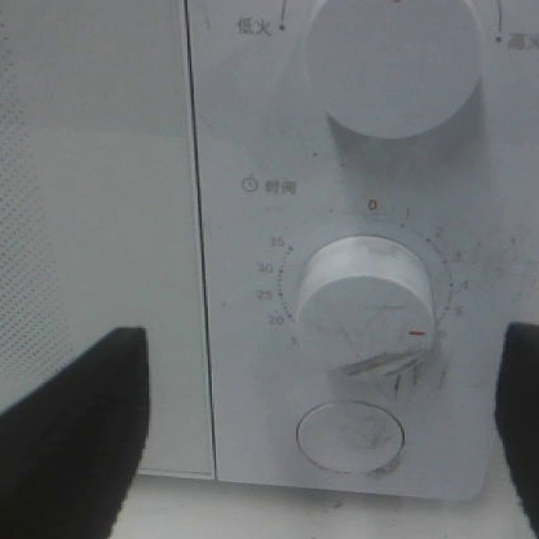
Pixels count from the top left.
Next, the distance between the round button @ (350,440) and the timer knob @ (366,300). about 7.5 cm
